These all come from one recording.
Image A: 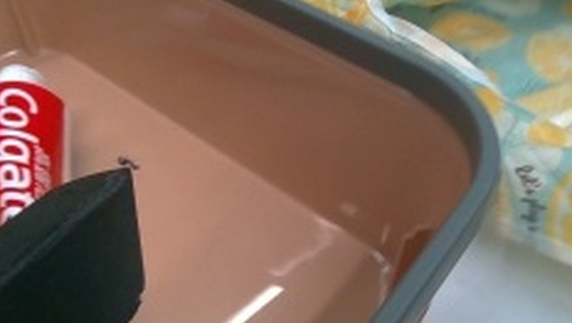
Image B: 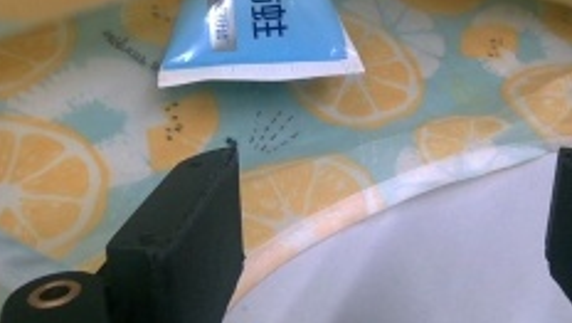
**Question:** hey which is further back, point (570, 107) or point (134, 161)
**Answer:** point (570, 107)

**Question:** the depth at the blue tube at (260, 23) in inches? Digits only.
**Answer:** 6.5

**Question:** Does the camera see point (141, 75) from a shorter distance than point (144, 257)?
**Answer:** no

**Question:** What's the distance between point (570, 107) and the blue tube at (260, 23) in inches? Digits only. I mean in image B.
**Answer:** 4.4

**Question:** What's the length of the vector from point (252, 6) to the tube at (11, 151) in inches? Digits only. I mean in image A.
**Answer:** 3.7

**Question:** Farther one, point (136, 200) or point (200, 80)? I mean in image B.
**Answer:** point (200, 80)

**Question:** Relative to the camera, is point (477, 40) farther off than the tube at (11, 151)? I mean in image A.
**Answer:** yes

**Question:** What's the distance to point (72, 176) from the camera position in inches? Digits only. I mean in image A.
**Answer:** 9.5

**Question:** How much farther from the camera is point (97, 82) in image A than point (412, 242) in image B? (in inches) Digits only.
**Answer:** 5.2

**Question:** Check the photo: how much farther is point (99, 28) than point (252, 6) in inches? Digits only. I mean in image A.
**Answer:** 2.9

